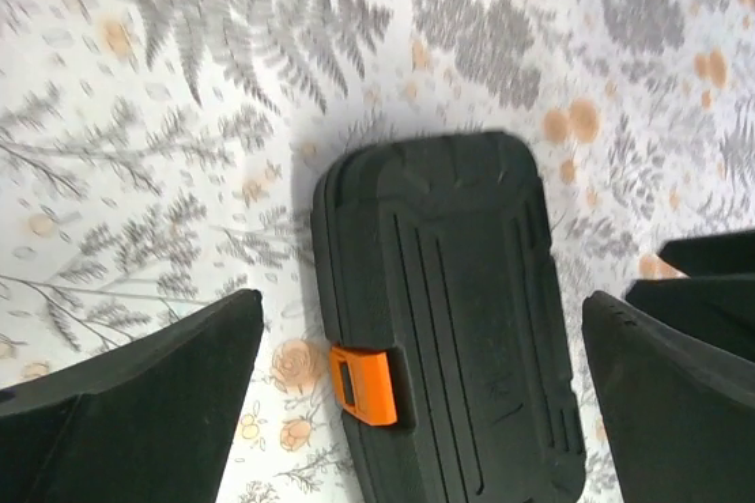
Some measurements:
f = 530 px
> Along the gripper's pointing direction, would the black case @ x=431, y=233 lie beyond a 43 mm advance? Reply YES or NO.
YES
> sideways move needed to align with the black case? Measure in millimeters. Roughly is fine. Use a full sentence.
Compared with the fingertips, the black case sits off to the side by 3 mm right.
